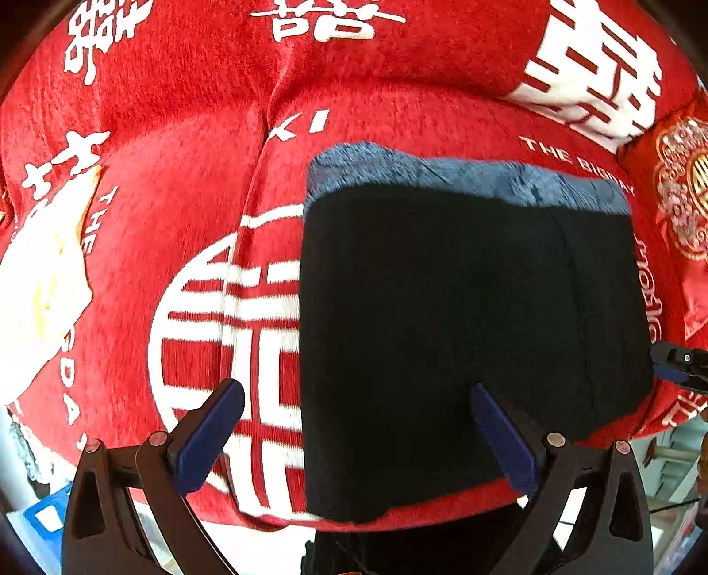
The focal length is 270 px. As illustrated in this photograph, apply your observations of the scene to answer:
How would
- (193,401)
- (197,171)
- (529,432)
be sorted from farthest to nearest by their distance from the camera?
(197,171) → (193,401) → (529,432)

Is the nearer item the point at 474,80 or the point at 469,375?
the point at 469,375

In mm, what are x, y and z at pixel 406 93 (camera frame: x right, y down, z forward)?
(66, -272, 277)

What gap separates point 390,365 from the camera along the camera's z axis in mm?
139

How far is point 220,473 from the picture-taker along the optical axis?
0.157 meters

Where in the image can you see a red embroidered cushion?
(682, 199)

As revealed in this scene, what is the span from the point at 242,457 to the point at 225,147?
12.39 inches

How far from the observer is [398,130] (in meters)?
0.247

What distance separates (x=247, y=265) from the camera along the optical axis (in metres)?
0.213

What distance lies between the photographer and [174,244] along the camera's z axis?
0.211m

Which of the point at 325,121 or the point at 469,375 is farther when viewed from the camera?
the point at 325,121

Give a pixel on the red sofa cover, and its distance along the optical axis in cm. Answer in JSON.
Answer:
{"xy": [176, 146], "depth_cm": 24.8}

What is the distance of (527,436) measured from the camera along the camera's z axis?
0.071 metres

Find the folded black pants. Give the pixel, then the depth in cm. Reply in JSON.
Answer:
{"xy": [465, 332], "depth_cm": 14.4}

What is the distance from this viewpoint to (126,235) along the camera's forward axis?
20.6 cm

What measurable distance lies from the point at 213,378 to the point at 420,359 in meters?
0.149

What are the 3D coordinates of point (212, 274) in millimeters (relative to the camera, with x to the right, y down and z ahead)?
(-120, -23, 206)

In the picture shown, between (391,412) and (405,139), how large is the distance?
0.812 feet

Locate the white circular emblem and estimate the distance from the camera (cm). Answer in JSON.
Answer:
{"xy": [217, 335], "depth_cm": 19.1}

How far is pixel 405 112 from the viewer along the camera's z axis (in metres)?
0.262

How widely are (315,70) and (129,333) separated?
350 millimetres
